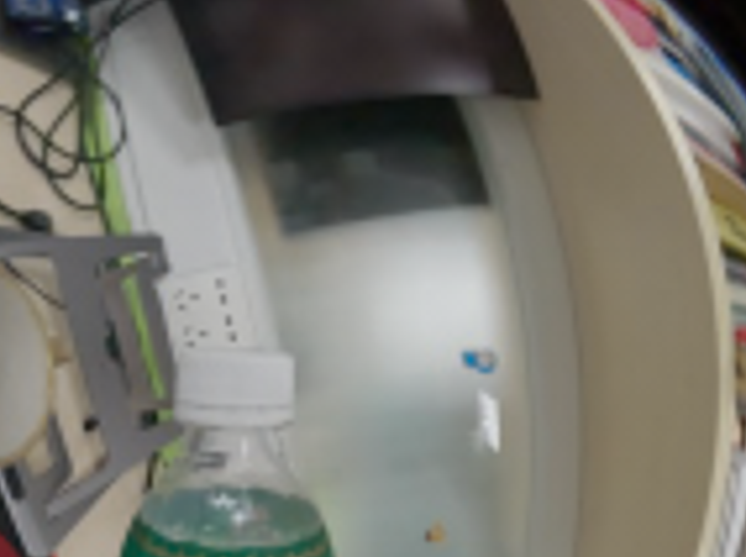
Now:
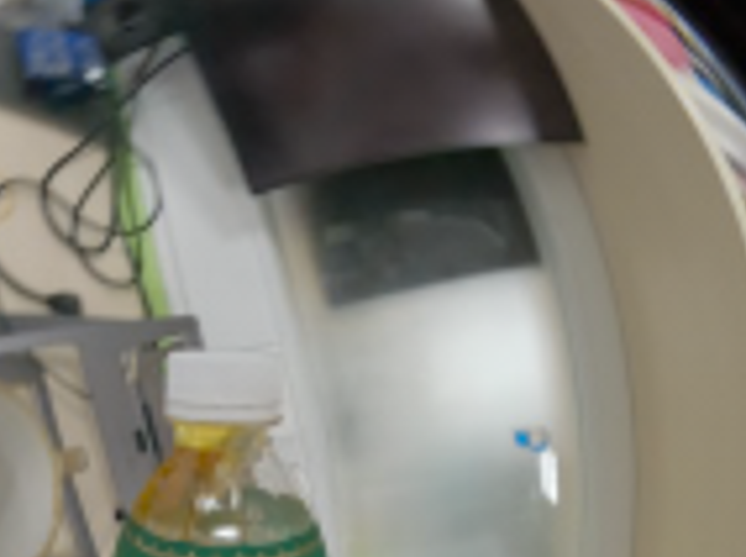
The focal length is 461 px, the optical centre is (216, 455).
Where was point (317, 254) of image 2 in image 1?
[276, 184]
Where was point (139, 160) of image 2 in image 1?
[106, 95]
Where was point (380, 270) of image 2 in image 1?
[336, 200]
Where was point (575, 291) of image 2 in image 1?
[523, 229]
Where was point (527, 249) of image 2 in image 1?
[477, 190]
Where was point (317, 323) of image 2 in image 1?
[274, 247]
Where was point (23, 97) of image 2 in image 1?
[3, 35]
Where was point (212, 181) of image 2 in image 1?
[178, 115]
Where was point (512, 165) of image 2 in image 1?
[464, 110]
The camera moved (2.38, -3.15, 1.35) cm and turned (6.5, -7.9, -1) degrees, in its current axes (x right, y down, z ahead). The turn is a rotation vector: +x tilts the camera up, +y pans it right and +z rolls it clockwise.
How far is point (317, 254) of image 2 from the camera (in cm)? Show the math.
Same point in image 1: (276, 184)
Lens distortion: too large to triangulate
Depth by eye ≈ 40.6 cm
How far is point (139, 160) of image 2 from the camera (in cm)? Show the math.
Same point in image 1: (106, 95)
Lens distortion: too large to triangulate
Depth by eye ≈ 41.8 cm
